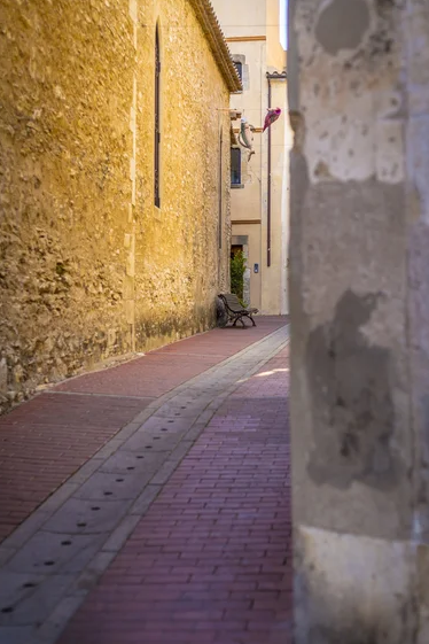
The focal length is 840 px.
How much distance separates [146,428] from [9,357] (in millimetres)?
1645

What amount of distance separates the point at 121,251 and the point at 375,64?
9259 mm

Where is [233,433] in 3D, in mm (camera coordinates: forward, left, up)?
(6519, -147, -862)

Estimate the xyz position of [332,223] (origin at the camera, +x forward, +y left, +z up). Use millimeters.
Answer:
(2694, -376, 316)

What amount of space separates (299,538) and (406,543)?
1.18ft

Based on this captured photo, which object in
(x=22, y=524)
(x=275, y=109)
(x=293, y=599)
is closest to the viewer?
(x=293, y=599)

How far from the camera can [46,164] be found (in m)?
8.51

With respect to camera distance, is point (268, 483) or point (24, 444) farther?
point (24, 444)

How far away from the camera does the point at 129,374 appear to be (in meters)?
10.1

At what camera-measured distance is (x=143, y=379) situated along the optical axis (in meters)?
9.62

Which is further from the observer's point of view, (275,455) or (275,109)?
(275,109)

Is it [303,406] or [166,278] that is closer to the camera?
[303,406]

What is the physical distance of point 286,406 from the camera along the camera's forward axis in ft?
25.2

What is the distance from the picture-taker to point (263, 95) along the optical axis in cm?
3090

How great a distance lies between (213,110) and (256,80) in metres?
9.78

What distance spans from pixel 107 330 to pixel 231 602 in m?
7.91

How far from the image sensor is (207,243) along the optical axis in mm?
20673

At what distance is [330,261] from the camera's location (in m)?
2.70

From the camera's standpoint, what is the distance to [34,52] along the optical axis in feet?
26.5

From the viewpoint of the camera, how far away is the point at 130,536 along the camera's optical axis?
4.17 meters

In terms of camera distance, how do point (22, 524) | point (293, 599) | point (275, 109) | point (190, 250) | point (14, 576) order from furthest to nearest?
point (275, 109) > point (190, 250) > point (22, 524) > point (14, 576) > point (293, 599)

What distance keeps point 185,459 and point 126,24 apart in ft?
27.0

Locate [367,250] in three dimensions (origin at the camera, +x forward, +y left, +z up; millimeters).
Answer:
(2638, -480, 223)
